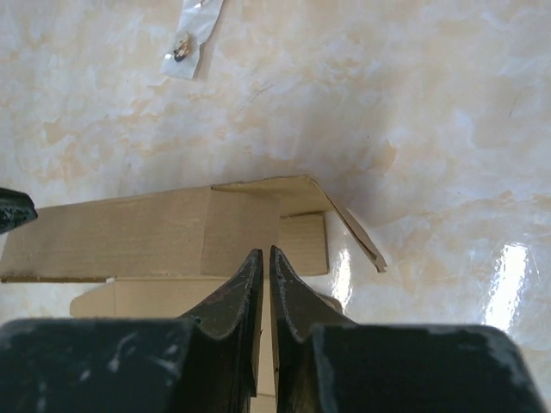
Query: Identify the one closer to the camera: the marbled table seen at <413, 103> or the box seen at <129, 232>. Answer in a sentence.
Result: The nearer one is the box.
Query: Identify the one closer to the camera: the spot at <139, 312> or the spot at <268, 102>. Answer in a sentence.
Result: The nearer one is the spot at <268, 102>.
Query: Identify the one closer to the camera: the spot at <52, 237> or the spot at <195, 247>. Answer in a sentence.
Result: The nearer one is the spot at <195, 247>.
